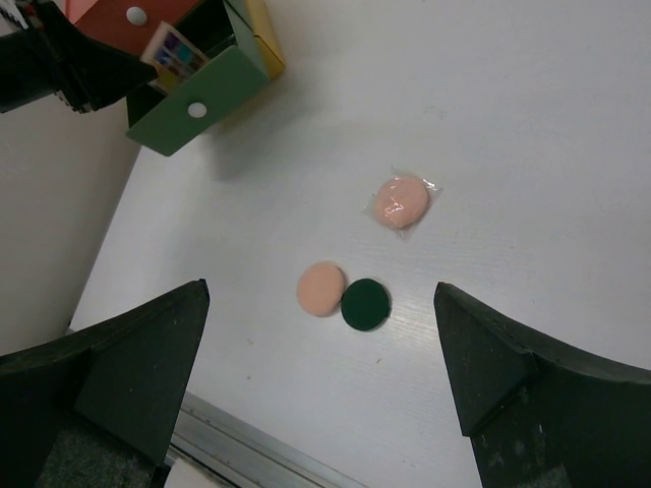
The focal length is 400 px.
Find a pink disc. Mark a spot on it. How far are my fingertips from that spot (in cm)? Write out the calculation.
Where the fingertips would meet: at (318, 292), depth ≈ 14.9 cm
Pink disc: at (403, 198), depth ≈ 41.6 cm
Ahead = object depth - fingertip depth = 41.6 - 14.9 = 26.7 cm
Right of the fingertips ≈ 7.7 cm
Down from the fingertips ≈ -6.3 cm
Distance = sqrt(ahead^2 + right^2 + down^2) = sqrt(26.7^2 + 7.7^2 + (-6.3)^2) = 28.5 cm
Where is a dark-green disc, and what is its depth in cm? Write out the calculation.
Pixel: (364, 300)
Edge pixels: (347, 322), (383, 286)
Size in the image = sqrt((383 - 347)^2 + (322 - 286)^2) = 51 px
Real size ≈ 5.2 cm
Depth = focal length * real size / size in the image = 400 * 5.2 / 51 = 40.8 cm
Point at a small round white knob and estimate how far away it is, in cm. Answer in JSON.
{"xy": [197, 109], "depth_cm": 48.3}
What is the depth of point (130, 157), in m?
0.767
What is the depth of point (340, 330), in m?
0.413
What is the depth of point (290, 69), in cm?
58.7
